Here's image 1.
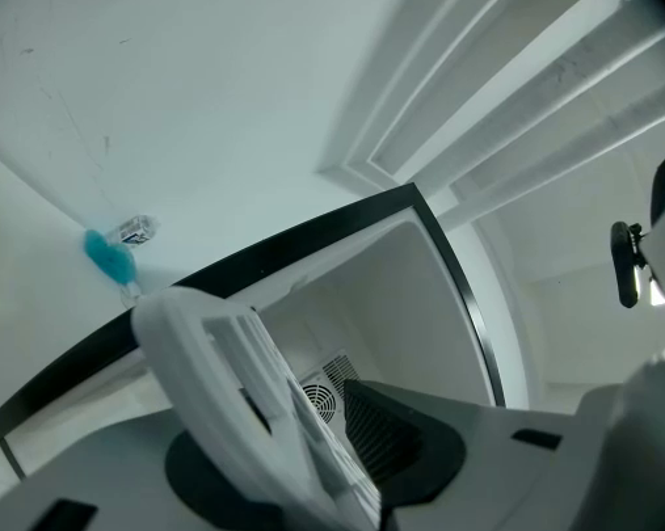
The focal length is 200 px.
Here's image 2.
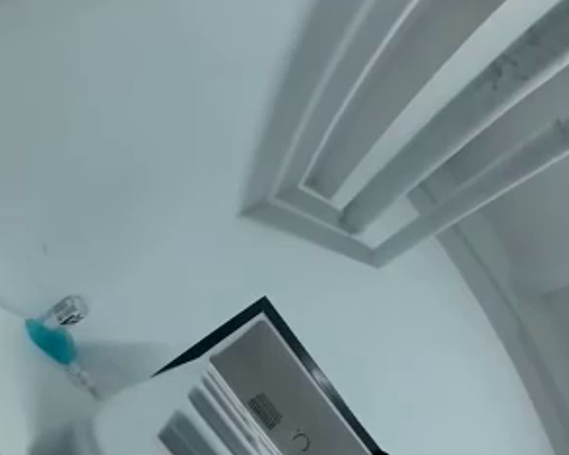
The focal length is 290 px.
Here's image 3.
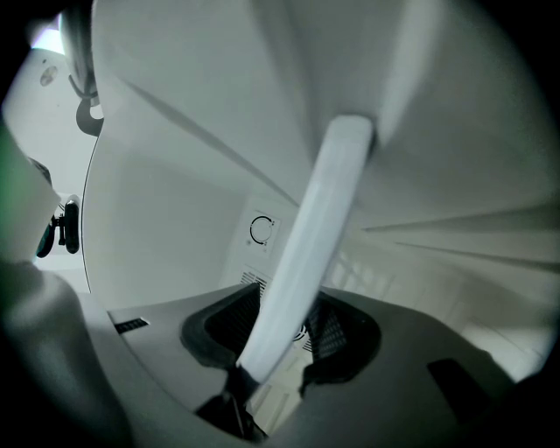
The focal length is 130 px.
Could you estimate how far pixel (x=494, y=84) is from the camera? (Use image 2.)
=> 69.6 centimetres
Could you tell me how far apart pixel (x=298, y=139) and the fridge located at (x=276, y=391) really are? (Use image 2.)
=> 83.6 centimetres
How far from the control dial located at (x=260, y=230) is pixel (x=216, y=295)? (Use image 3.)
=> 13.2 centimetres
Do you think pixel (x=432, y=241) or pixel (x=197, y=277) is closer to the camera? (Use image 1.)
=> pixel (x=197, y=277)
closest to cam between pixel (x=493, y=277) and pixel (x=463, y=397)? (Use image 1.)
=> pixel (x=463, y=397)
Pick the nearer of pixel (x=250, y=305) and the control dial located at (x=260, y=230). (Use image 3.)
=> pixel (x=250, y=305)
